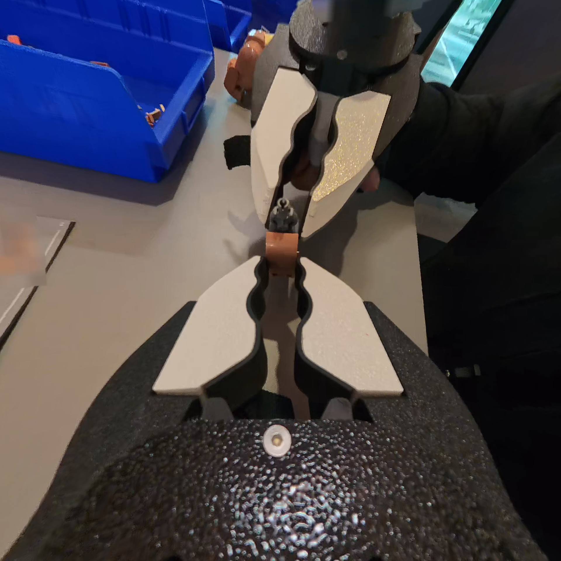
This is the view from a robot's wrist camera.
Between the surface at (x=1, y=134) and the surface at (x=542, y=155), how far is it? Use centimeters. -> ~49 centimeters.
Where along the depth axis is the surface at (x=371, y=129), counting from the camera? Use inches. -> ~5 inches.
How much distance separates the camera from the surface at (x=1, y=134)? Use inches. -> ~8 inches.
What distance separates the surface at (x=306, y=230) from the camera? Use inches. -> ~5 inches.
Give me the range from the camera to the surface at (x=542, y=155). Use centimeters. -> ~21 centimeters.
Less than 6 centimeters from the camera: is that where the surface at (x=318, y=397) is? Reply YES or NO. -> NO.
